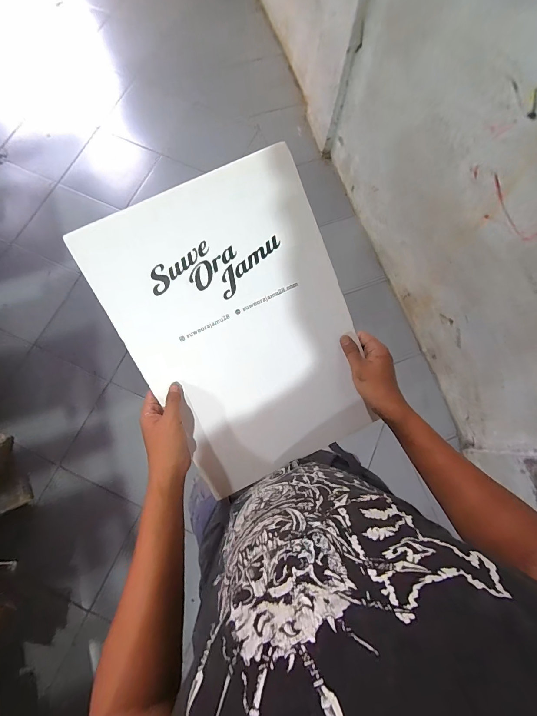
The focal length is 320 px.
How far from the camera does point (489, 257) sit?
1030 millimetres

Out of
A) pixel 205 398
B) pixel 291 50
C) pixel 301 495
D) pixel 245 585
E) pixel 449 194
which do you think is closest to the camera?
pixel 245 585

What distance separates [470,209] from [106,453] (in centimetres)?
165.3

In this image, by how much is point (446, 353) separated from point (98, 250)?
1354 mm

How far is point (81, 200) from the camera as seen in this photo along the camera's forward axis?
5.460 feet

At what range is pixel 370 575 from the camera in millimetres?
255

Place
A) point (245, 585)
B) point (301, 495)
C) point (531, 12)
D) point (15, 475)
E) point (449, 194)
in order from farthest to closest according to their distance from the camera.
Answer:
point (15, 475) → point (449, 194) → point (531, 12) → point (301, 495) → point (245, 585)

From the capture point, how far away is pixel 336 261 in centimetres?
200.6

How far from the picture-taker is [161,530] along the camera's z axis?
38.1 cm

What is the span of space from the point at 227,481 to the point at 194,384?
0.532ft

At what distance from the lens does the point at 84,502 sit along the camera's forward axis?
1.342m

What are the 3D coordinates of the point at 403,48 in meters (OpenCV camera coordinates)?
(0.449, -1.031, 1.081)

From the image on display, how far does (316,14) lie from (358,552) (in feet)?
6.721

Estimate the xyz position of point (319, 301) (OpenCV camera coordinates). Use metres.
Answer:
(0.072, -0.079, 0.455)

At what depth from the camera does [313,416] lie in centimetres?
48.8

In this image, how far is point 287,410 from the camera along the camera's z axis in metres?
0.487

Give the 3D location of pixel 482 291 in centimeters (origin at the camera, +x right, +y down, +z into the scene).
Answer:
(72.6, -22.5, 110.1)

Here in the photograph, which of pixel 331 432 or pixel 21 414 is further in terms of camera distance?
pixel 21 414

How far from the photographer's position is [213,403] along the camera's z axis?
468 mm

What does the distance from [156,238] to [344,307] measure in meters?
0.266

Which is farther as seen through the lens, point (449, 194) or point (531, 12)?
point (449, 194)

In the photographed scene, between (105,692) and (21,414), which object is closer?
(105,692)

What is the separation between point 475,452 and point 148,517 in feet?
4.447
